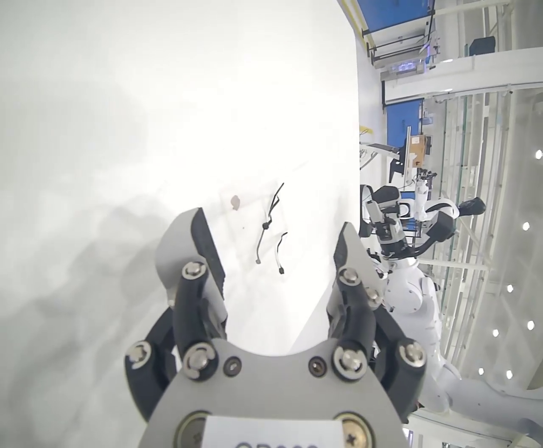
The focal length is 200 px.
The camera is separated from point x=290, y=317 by 29.6 centimeters.
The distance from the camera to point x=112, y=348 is 10.1 centimeters.
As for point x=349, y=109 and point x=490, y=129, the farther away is point x=490, y=129.
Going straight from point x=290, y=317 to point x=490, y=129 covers 624.6 centimeters.
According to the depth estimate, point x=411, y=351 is 6.8 centimeters from the camera.
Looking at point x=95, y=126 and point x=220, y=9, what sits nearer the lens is point x=95, y=126.
